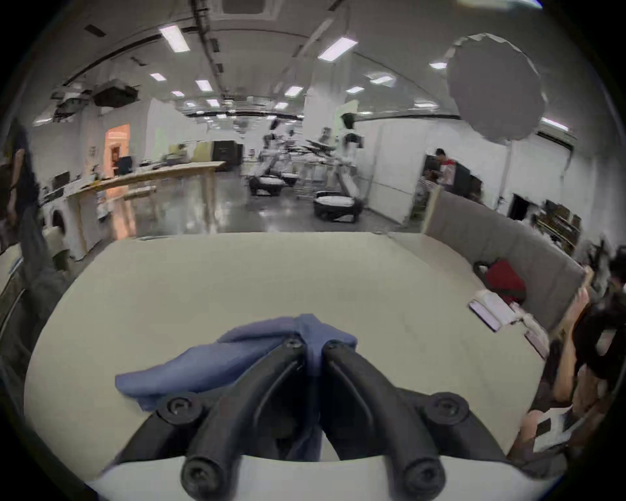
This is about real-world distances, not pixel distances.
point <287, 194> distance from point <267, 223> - 1.80 meters
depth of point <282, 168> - 4.52 meters
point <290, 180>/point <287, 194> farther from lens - point <290, 180>
